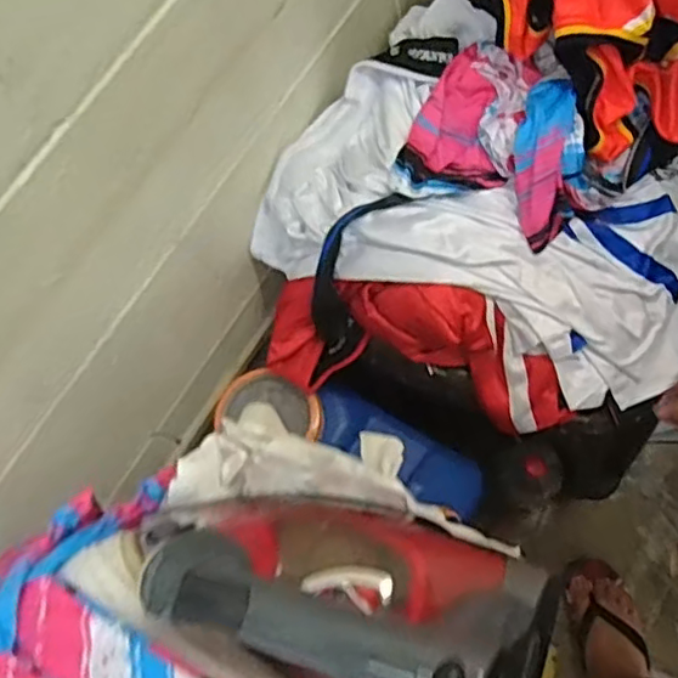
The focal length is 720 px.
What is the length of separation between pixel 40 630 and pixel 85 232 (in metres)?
0.317

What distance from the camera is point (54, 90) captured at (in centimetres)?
55.7

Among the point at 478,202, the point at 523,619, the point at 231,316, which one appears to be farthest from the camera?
the point at 231,316

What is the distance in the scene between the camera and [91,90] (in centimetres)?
58.5

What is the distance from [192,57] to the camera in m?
0.646

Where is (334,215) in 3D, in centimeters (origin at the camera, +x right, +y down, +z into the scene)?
(0.1, -13.6, 79.5)

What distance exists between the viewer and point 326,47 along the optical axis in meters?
0.821

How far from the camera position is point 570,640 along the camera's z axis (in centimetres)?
110.6

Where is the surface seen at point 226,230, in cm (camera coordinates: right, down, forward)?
(-11.7, -12.3, 83.7)

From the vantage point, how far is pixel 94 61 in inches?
22.69

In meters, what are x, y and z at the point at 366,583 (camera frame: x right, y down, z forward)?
(0.021, 0.151, 0.460)

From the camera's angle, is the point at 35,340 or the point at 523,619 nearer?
the point at 523,619

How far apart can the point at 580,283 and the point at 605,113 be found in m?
0.189

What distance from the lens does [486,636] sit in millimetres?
390

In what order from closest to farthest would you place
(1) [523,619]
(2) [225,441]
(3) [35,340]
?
(1) [523,619], (2) [225,441], (3) [35,340]

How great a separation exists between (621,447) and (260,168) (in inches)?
24.65

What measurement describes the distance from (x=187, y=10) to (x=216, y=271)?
1.072 ft

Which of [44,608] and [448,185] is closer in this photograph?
[44,608]

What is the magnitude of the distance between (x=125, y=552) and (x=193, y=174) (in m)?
0.358

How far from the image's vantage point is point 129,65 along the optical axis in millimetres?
602

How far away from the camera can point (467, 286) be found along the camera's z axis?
74.8 centimetres

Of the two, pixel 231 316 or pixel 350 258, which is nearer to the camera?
pixel 350 258

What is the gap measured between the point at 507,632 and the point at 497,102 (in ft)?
1.879
